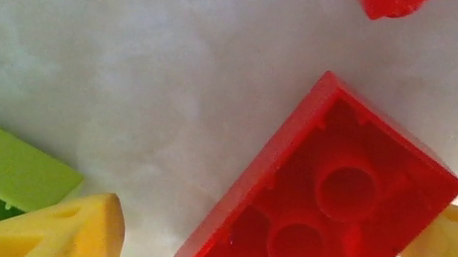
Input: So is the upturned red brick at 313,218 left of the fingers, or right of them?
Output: right
